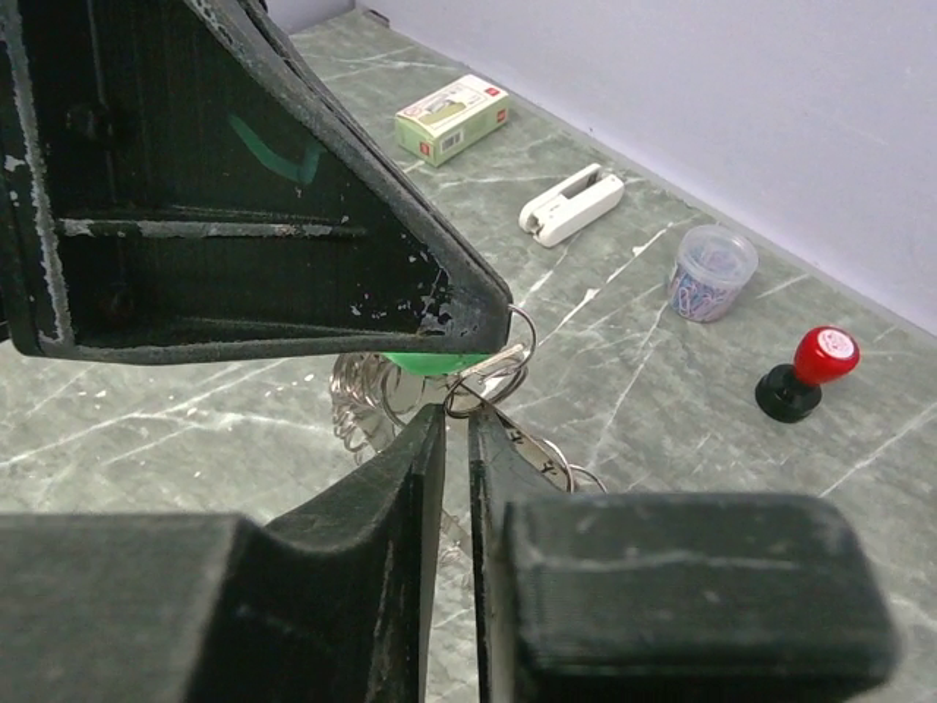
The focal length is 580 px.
Query: The white stapler is the target. Which way does the red-capped knob have to move in the image to reach it, right or left?
Options: right | left
Result: left
Query: With the red-capped knob as the fixed target, is the white stapler moved down or up in the image?
Options: down | up
Result: down
Query: Will the fingertips go beyond the white stapler if the gripper is pushed forward 10 centimeters?
Options: No | Yes
Result: No
Query: Picture the gripper moving 40 centimeters forward the way it points: would its fingertips end up past the red-capped knob?
Options: Yes | No
Result: Yes
